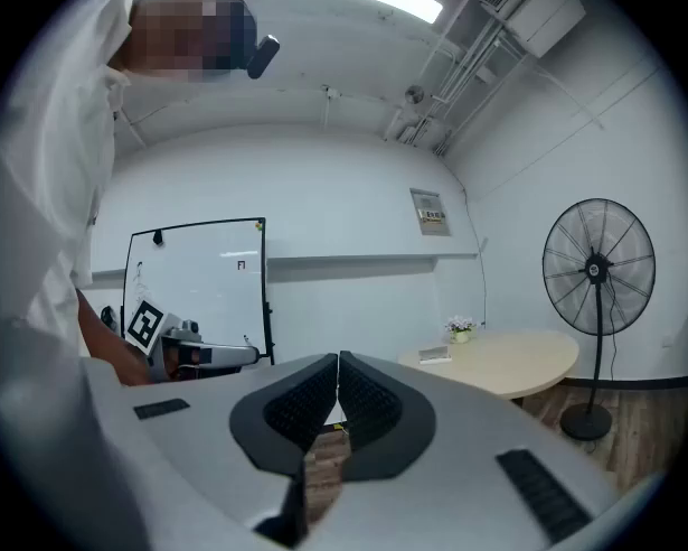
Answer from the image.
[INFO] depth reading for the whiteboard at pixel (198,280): 0.90 m.
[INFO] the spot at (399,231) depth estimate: 1.50 m.
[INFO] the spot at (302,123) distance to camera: 1.55 m.
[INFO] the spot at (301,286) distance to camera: 1.35 m.
